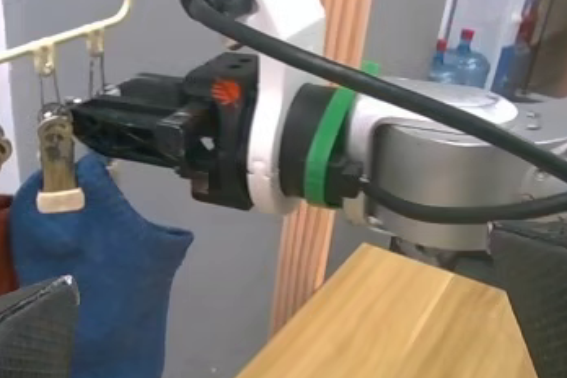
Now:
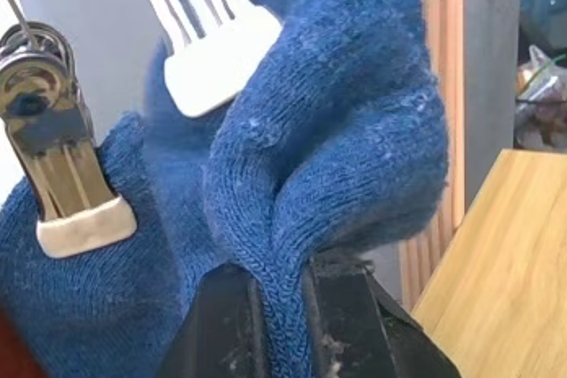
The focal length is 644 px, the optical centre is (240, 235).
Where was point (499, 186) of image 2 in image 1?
[353, 268]
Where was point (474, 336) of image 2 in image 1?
[307, 363]
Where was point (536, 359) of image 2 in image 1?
out of view
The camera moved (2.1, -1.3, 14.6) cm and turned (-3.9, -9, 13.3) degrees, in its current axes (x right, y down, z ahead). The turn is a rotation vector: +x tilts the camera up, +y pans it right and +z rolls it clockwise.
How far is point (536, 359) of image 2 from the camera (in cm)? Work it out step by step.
In image 1: out of view, so can't triangulate
Estimated depth: about 33.7 cm
